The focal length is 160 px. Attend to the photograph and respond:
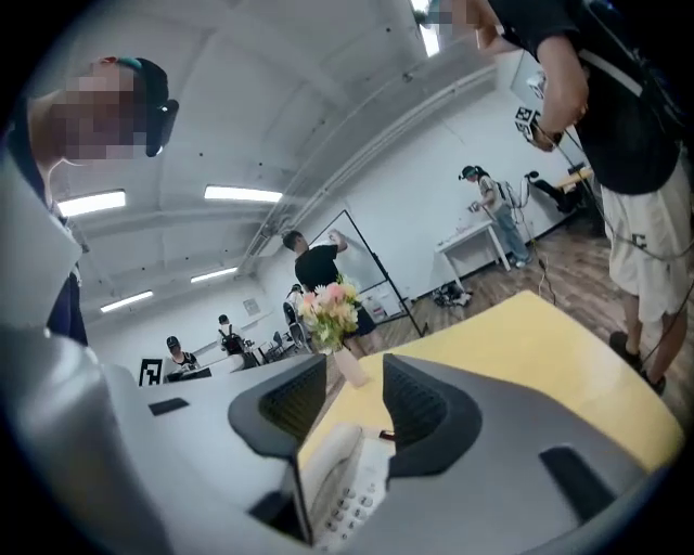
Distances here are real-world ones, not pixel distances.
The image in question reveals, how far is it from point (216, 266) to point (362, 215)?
14.740ft

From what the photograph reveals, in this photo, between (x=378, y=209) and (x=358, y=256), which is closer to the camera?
(x=358, y=256)

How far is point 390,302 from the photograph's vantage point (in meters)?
3.219

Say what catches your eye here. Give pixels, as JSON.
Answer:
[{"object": "telephone", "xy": [342, 489]}]

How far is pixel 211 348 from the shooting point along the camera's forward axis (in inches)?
155.12

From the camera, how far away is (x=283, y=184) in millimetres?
3394

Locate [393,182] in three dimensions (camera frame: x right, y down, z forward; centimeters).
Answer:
(81.4, -177.7, 283.7)

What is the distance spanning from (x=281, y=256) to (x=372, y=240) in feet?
10.139

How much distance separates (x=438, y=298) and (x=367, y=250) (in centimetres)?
149.3

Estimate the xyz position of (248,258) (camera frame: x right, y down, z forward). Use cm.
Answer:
(-307.7, -52.5, 451.5)

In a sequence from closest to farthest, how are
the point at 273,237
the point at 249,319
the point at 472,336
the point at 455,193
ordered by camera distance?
the point at 472,336 → the point at 455,193 → the point at 273,237 → the point at 249,319

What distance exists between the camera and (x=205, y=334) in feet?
12.926

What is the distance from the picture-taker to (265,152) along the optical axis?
2396 millimetres

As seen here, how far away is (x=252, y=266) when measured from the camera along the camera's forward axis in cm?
554.4

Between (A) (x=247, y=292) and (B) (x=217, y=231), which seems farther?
(A) (x=247, y=292)

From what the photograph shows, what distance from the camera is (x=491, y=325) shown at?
338 mm

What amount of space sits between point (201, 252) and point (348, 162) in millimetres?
4214

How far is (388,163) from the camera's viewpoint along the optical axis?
2.771 meters
